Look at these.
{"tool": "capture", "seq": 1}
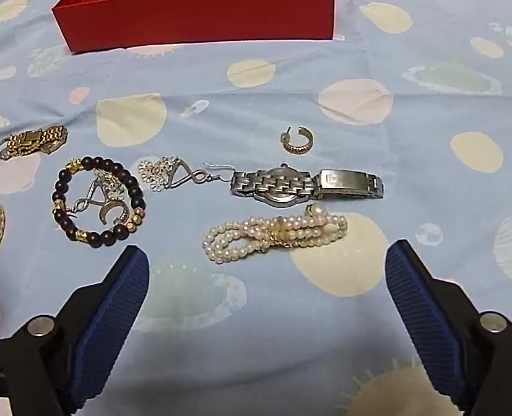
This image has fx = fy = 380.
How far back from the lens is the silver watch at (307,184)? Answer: 197 mm
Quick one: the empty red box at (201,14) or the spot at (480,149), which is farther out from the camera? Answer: the empty red box at (201,14)
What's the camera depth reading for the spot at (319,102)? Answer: 231 mm
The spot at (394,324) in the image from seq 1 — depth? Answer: 155 mm
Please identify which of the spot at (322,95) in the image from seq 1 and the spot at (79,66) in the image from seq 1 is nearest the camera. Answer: the spot at (322,95) in the image from seq 1
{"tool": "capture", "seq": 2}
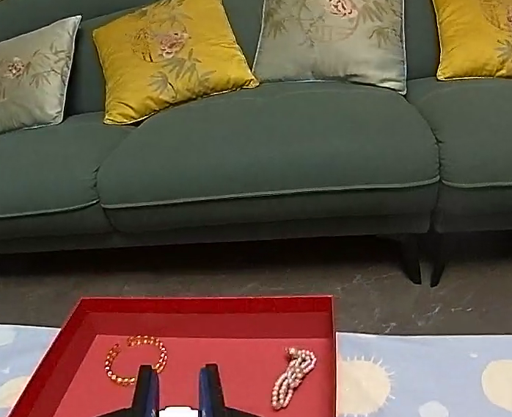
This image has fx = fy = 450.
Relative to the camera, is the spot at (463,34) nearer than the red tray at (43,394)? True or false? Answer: false
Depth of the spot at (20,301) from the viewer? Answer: 1139 mm
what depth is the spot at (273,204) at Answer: 859 mm
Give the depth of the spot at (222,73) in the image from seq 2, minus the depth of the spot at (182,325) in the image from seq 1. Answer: 988 mm
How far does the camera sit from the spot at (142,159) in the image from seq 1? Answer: 221 mm
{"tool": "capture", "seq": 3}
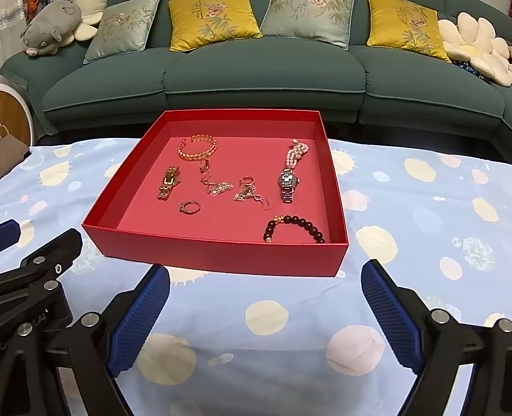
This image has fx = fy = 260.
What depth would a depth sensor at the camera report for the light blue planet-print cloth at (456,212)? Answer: 264 mm
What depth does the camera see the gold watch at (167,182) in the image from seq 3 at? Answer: 315 mm
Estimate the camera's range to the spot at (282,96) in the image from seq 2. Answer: 1066 mm
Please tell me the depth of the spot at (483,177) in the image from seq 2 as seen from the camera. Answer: 784 mm
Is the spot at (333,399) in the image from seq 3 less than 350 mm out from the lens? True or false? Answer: true
